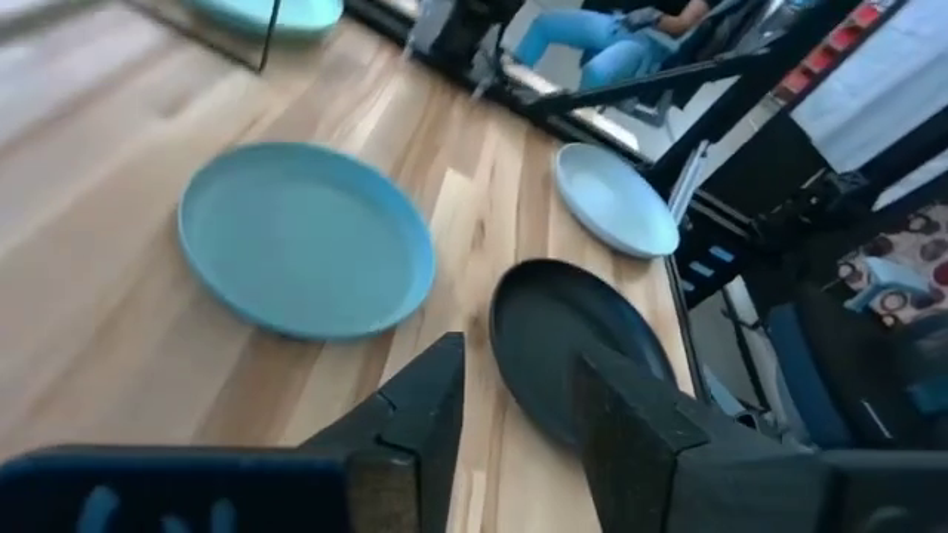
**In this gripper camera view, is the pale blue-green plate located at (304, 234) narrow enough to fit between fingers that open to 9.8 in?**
Yes

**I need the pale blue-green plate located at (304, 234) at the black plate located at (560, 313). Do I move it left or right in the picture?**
Right

